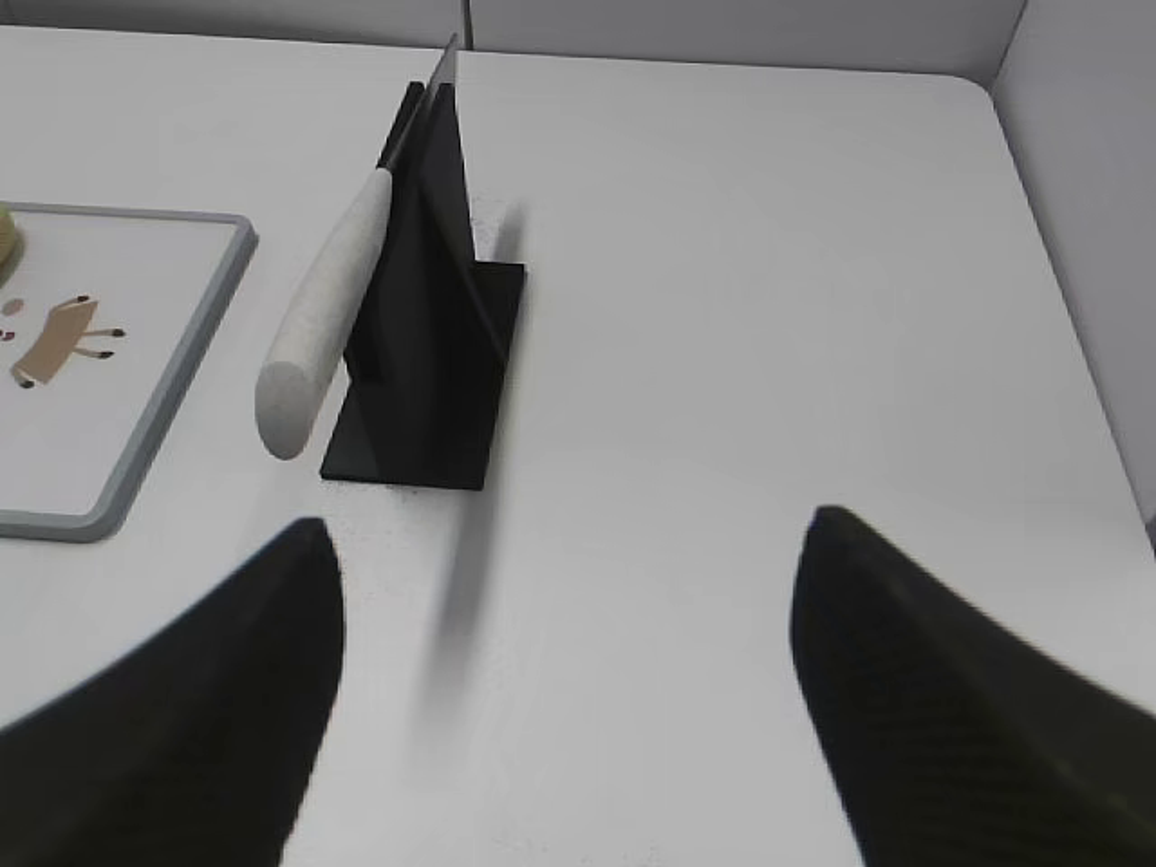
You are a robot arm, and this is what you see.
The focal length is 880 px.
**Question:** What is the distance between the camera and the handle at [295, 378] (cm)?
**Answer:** approximately 27.2 cm

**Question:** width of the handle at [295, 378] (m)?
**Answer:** approximately 0.021 m

